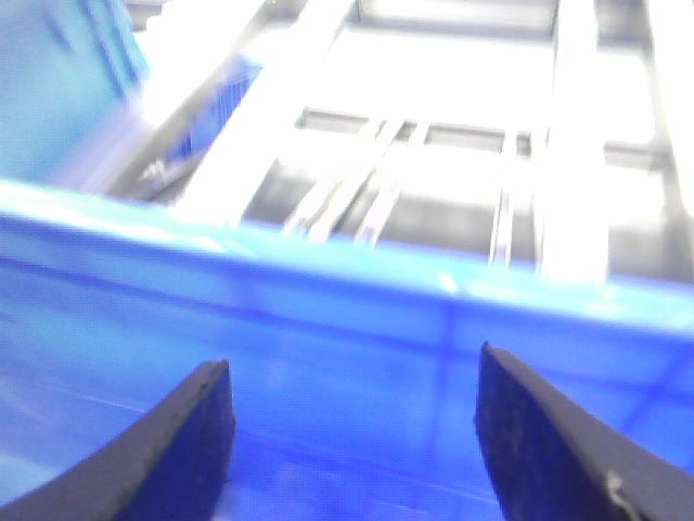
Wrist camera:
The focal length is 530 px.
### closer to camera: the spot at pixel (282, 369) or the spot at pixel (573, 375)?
spot at pixel (573, 375)

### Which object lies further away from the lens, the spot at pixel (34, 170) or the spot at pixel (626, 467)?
spot at pixel (34, 170)

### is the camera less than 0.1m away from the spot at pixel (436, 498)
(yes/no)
No.

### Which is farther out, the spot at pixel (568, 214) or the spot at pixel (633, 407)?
spot at pixel (568, 214)

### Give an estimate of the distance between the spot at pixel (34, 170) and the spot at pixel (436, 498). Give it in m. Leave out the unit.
0.375

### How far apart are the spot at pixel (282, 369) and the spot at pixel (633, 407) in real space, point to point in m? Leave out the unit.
0.135

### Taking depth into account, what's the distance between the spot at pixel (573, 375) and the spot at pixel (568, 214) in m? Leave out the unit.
0.281

